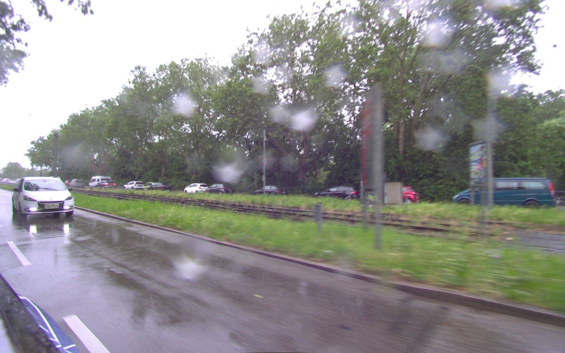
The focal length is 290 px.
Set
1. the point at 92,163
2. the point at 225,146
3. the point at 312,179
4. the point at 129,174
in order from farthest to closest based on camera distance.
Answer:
the point at 92,163 → the point at 129,174 → the point at 225,146 → the point at 312,179

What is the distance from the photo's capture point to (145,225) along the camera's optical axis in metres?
10.2

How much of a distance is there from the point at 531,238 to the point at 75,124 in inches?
3001

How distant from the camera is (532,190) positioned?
16.2 metres

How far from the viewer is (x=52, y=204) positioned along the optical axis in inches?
475

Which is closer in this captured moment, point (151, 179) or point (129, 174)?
point (151, 179)

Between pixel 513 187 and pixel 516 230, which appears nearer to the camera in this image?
pixel 516 230

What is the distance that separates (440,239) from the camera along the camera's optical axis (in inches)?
388

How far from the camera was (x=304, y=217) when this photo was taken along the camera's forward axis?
51.1 ft

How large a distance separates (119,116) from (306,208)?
37132mm

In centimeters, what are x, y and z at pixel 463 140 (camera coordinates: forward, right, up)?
(2243, 1414, 260)

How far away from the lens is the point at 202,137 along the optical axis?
45257 millimetres

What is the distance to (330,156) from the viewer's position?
3236 cm

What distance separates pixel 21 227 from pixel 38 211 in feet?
2.49

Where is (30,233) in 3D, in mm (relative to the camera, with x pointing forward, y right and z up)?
(11613, -9811, -2223)

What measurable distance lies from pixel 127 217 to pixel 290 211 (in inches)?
349

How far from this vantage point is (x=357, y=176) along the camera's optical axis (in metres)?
29.9

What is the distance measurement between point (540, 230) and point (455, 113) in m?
14.3

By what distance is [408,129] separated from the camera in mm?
29242

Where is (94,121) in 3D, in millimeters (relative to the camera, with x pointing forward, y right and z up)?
(61615, -38442, 11019)

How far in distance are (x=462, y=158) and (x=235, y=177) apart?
2647 cm

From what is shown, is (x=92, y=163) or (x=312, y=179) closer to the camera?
(x=312, y=179)

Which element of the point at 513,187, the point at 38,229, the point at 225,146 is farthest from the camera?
the point at 225,146
